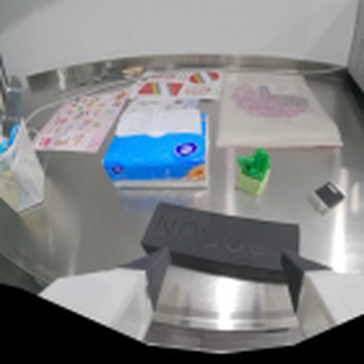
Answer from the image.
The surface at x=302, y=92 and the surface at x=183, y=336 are 100.5 cm apart.
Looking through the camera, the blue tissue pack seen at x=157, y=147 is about 28.5 cm away.
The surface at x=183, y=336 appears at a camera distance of 81.8 cm.
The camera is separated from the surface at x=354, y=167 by 28.3 cm.
